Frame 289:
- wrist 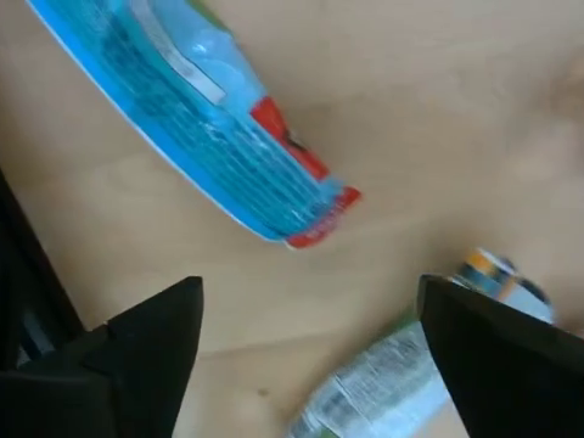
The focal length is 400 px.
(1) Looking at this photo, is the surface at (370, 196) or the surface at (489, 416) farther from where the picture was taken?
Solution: the surface at (370, 196)
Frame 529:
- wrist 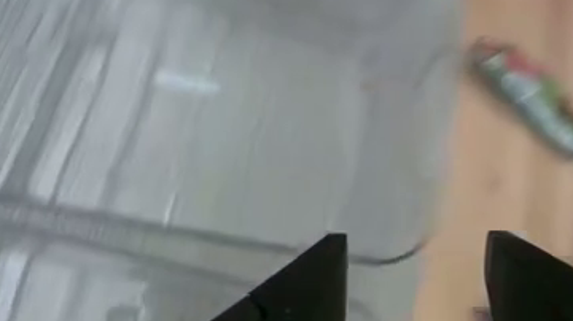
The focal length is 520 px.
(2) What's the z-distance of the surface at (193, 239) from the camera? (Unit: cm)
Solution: around 33.5 cm
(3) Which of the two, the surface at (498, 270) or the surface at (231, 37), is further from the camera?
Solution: the surface at (231, 37)
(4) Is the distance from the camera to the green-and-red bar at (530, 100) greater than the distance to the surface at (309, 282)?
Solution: yes
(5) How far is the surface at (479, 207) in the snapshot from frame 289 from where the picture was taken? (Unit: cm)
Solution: around 17.3 cm
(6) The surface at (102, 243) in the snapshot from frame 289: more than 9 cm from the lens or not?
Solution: yes
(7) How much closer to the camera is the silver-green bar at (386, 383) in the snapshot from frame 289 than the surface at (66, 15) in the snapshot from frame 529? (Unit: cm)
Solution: 15.9 cm
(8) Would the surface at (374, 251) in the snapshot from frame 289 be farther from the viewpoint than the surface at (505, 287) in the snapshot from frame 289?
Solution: yes
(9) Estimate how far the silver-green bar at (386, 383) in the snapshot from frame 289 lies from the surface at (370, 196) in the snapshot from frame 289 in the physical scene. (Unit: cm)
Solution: around 8.8 cm
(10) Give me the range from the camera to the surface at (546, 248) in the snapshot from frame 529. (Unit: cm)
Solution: around 37.3 cm
